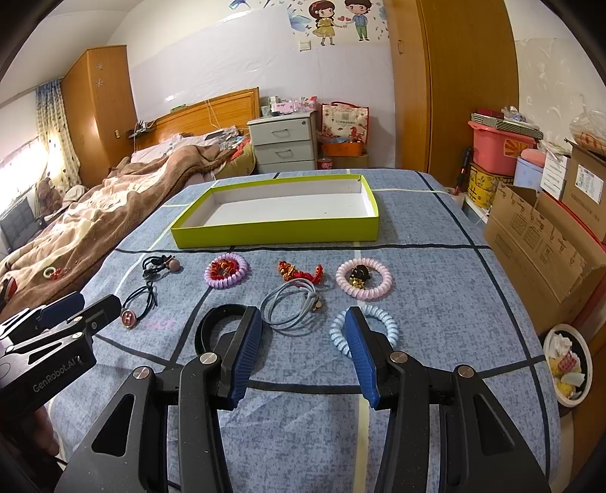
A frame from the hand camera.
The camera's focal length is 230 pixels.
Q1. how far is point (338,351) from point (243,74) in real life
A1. ~203.8 centimeters

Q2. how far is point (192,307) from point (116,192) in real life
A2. ~134.6 centimeters

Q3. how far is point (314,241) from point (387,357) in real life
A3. ~20.4 centimeters

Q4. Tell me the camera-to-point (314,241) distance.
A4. ~27.3 centimeters

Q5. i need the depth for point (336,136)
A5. ~150.8 centimeters

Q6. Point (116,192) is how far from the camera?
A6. ~102.0 centimeters

